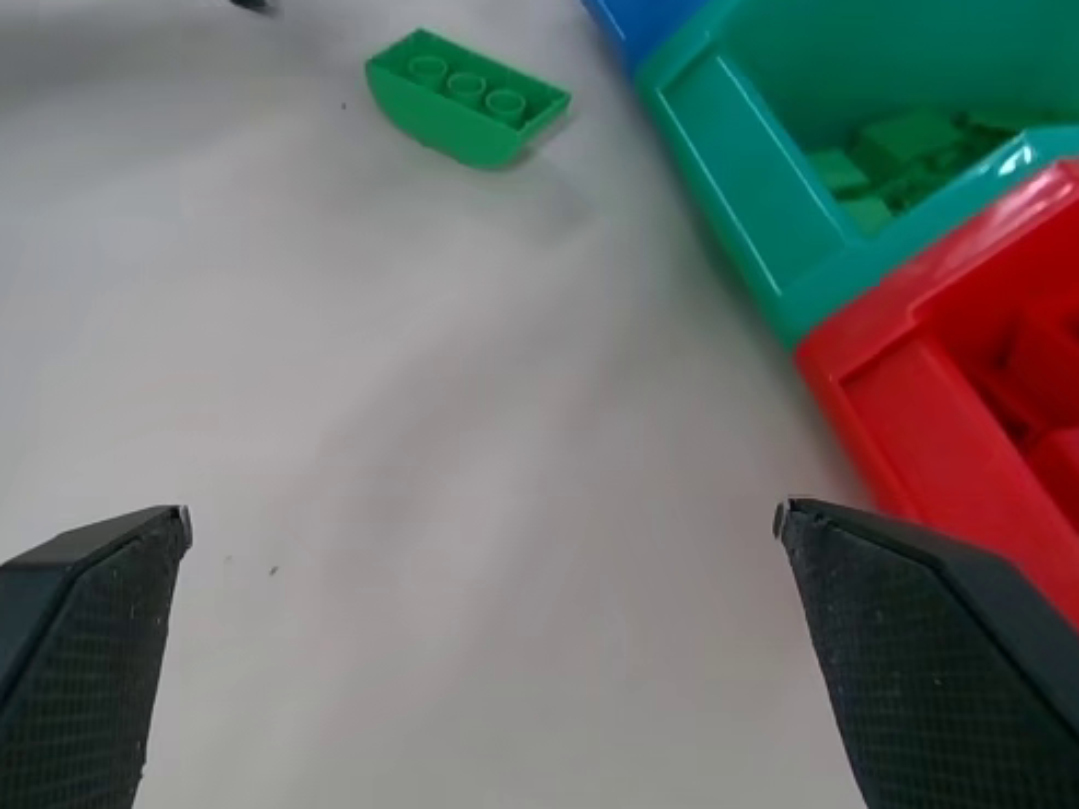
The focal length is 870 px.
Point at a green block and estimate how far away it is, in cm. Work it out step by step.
Pixel: (462, 101)
Endpoints: (369, 64), (537, 137)
Size in the image = sqrt((537 - 369)^2 + (137 - 64)^2) = 183 px
Real size ≈ 6.1 cm
Depth = focal length * real size / size in the image = 870 * 6.1 / 183 = 29.0 cm
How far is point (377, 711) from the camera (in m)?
0.19
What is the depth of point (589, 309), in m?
0.27
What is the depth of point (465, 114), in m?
0.28
